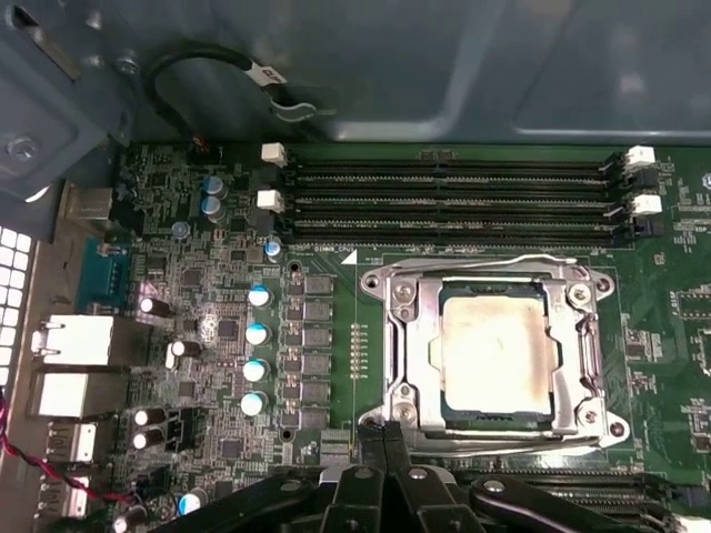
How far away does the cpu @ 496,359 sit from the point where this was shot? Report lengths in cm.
16.5
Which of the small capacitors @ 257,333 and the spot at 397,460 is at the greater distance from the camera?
small capacitors @ 257,333
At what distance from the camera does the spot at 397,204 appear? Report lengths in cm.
18.5
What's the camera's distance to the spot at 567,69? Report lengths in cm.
14.8
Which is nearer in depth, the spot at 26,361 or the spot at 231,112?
spot at 26,361
